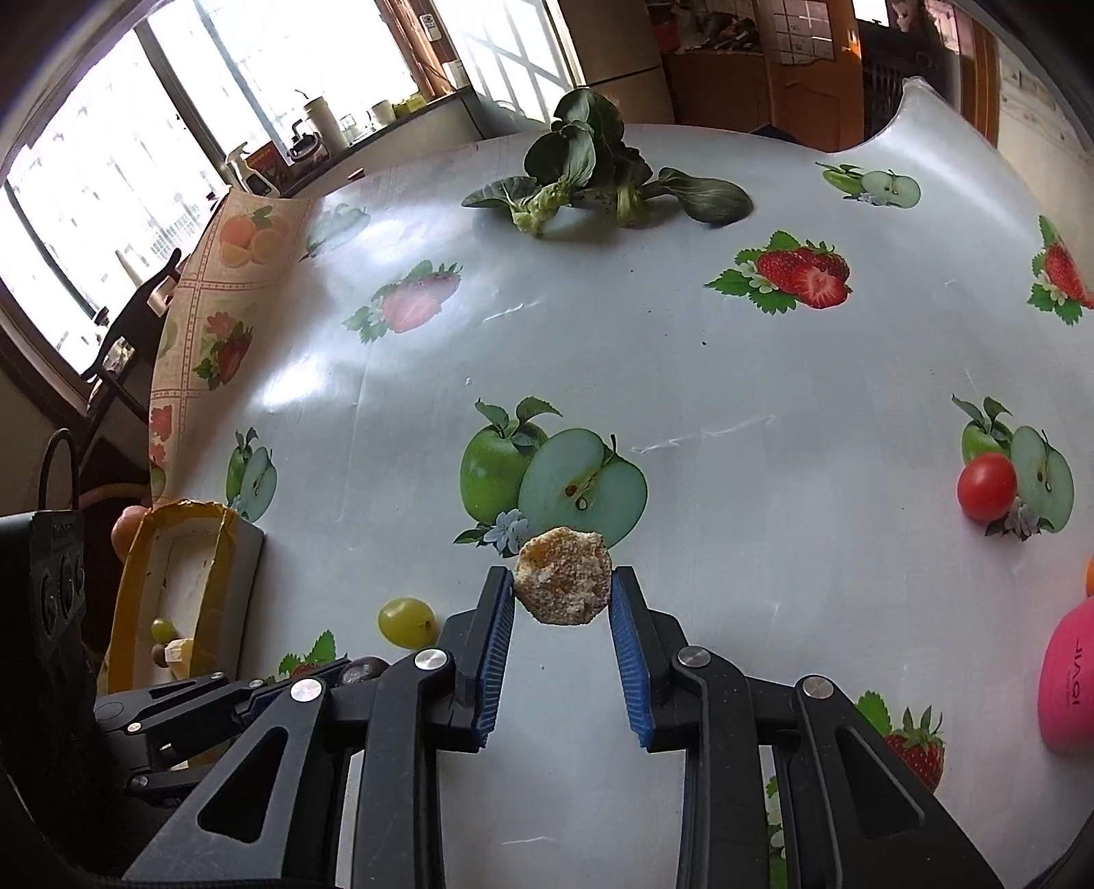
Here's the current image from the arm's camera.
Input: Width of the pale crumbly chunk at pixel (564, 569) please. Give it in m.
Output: Approximately 0.028m
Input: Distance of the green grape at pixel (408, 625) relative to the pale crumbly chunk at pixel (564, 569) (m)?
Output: Approximately 0.093m
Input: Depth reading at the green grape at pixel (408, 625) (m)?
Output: Approximately 0.168m
